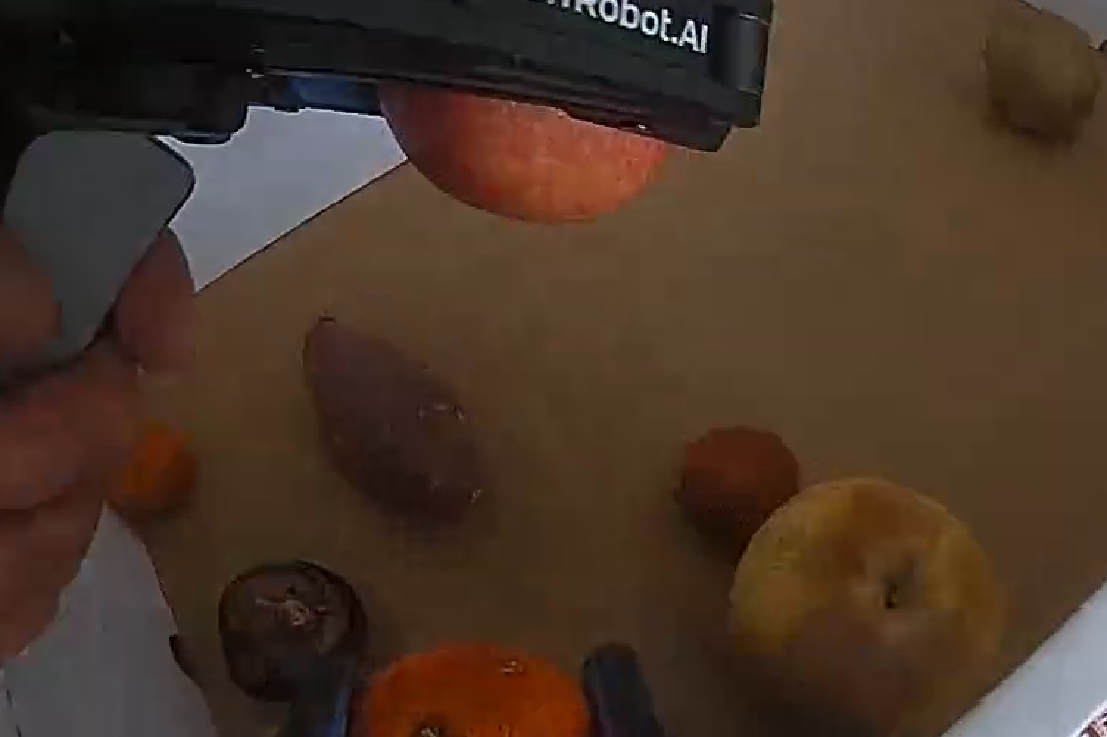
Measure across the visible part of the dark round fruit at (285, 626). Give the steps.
Real size ≈ 4.1 cm
Endpoints: (225, 669), (347, 582)
Size in pixels = √((347 − 225)² + (669 − 582)²) = 150 px
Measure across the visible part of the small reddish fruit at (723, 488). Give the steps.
Real size ≈ 3.3 cm
Endpoints: (689, 526), (773, 433)
Size in pixels = √((773 − 689)² + (526 − 433)²) = 125 px
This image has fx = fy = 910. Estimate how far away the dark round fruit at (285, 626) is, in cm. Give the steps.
Distance from the camera = focal length × real size ÷ size in pixels = 910 × 4.1 ÷ 150 = 24.9 cm
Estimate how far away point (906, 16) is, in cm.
32.7
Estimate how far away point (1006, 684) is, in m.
0.120
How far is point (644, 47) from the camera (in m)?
0.095
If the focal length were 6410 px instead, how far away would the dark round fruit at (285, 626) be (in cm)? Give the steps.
Distance from the camera = focal length × real size ÷ size in pixels = 6410 × 4.1 ÷ 150 = 175.2 cm
